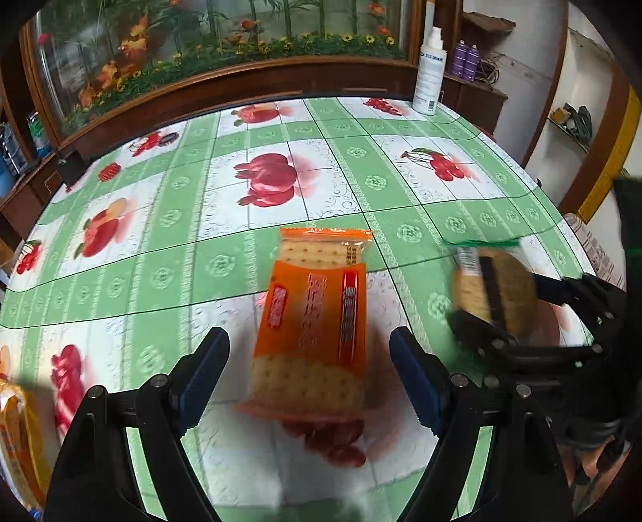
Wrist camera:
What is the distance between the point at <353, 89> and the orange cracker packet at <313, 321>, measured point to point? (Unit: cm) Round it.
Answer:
117 centimetres
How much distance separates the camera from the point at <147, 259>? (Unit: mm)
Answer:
181 millimetres
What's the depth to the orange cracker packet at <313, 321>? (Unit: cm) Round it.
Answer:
13 centimetres
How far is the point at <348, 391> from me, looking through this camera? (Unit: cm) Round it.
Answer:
11 centimetres
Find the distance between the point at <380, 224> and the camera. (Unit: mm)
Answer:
196 millimetres
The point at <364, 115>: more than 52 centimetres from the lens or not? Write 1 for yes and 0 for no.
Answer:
0
